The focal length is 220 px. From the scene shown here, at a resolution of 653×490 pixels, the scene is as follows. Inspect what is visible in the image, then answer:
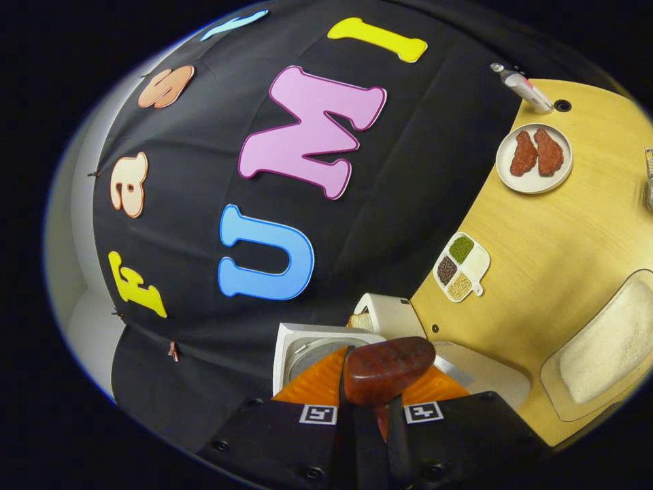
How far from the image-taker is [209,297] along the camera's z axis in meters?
0.65

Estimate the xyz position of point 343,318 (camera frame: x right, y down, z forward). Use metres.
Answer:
(0.050, 0.282, 0.706)

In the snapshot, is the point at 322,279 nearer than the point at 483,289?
No

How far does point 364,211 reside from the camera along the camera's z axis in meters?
0.56

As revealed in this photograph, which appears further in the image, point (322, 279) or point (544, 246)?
point (322, 279)

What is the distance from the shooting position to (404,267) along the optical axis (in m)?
0.63

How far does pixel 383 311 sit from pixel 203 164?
667mm

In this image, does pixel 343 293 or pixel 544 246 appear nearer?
pixel 544 246

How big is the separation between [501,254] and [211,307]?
855 mm

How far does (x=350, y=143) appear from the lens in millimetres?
485

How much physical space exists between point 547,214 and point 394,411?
1.475 ft

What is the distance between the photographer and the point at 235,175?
0.51 metres

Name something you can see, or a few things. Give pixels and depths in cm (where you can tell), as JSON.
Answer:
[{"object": "table", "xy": [556, 251]}, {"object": "spoon", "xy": [380, 369], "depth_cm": 7.2}, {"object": "small bottle", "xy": [520, 88]}, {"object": "cooker", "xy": [366, 337]}]

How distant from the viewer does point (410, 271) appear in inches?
25.26

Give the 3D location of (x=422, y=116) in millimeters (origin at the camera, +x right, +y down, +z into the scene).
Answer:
(232, -393, 441)

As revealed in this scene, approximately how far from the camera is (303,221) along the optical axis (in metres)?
0.57

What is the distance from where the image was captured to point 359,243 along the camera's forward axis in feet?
1.98

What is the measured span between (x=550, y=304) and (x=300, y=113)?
0.70m
